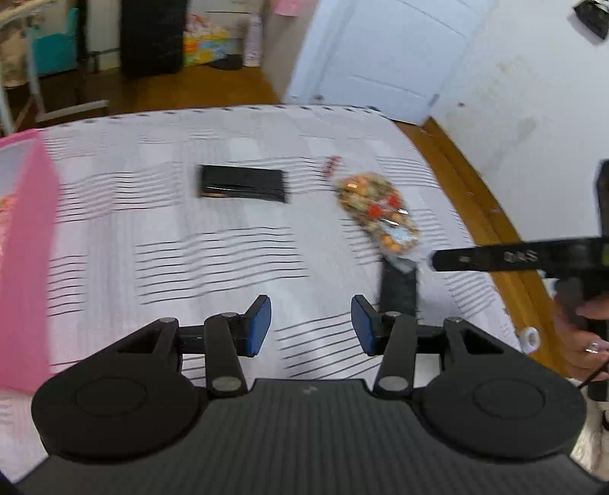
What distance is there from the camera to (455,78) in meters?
1.437

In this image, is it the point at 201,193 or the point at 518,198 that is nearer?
the point at 201,193

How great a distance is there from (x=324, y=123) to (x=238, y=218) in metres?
0.304

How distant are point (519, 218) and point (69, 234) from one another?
1.790 metres

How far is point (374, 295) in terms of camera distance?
1.147 ft

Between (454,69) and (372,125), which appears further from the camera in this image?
(454,69)

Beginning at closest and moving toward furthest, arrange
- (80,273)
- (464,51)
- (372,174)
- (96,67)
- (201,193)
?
(80,273) < (201,193) < (372,174) < (96,67) < (464,51)

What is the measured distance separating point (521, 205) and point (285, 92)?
1.414m

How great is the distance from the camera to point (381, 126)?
2.043 ft

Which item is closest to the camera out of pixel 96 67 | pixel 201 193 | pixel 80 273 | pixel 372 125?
pixel 80 273

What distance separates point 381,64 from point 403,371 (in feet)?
5.172

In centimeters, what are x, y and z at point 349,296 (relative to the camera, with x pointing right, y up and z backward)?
(5.2, -7.6, -33.9)

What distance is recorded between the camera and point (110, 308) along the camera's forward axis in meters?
0.243

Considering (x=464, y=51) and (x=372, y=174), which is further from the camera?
(x=464, y=51)

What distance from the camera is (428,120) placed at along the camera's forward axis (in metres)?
1.738

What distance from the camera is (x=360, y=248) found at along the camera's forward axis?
38.5 centimetres

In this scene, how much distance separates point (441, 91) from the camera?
1.545 metres

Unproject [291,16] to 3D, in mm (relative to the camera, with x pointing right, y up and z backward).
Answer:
(-78, 1094, -1119)

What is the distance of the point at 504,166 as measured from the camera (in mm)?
1308

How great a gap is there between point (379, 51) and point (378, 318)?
1503mm

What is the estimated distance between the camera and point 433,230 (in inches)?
17.94

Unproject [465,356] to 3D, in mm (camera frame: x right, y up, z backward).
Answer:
(46, -35, -68)

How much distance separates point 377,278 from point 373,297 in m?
0.031
